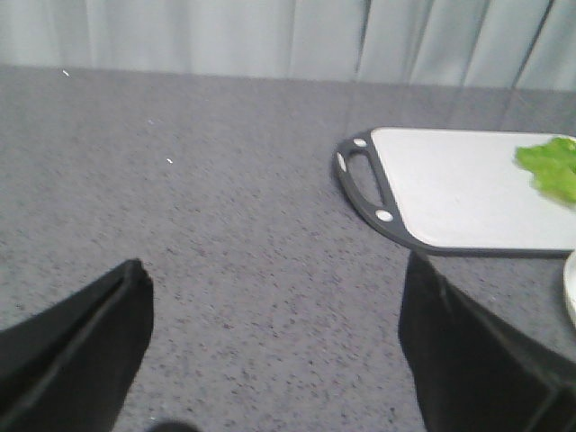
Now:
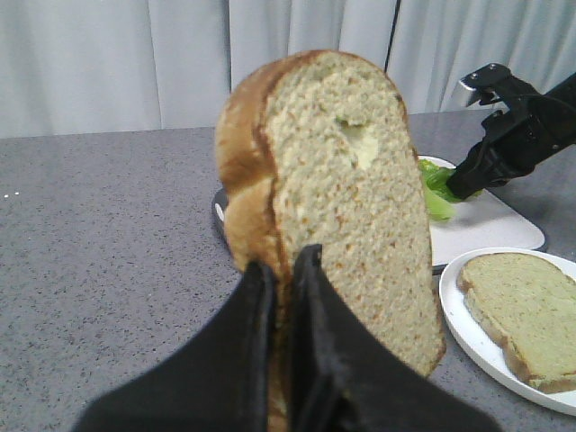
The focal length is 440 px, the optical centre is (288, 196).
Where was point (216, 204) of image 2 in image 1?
[338, 154]
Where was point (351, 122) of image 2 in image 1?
moved
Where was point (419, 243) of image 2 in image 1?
moved
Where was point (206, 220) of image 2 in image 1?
[325, 168]
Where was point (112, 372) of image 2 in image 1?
[235, 286]
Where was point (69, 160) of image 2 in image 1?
[205, 97]
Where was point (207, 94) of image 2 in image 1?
[337, 47]
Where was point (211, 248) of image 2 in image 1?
[329, 195]
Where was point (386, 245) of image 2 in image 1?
moved
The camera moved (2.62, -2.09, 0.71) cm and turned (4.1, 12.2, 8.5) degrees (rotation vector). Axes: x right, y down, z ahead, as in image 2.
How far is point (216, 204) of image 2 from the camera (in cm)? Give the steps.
Match in image 1: (338, 154)
Lens distortion: small
Corrected for the turn = (338, 154) rotated by (-4.1, -12.2, -8.5) degrees = (240, 186)
Parallax in x = 240 − 216 = 24 px
Pixels from centre = 240 − 288 = -48 px
Depth = (focal length × move right − pixels from centre × move ahead) / parallax = (440 × 2.62 − (-48) × 0.71) / 24 = (1152.8 − (-34.08)) / 24 = 1186.88 / 24 = 49.5 cm
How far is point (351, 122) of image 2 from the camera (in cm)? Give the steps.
Match in image 1: it moved, so can't triangulate
Depth ≈ 14.1 cm
